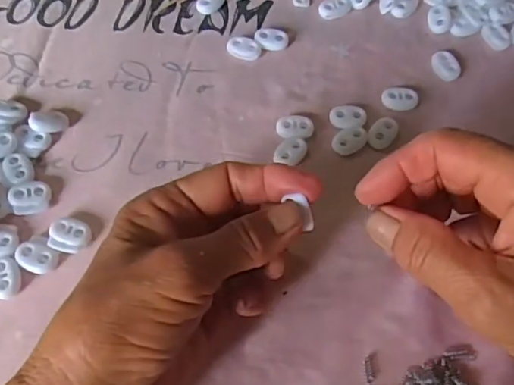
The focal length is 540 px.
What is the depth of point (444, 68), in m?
0.35
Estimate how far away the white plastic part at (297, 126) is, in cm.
32.7
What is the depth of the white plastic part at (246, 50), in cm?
35.5
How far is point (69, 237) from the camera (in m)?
0.29
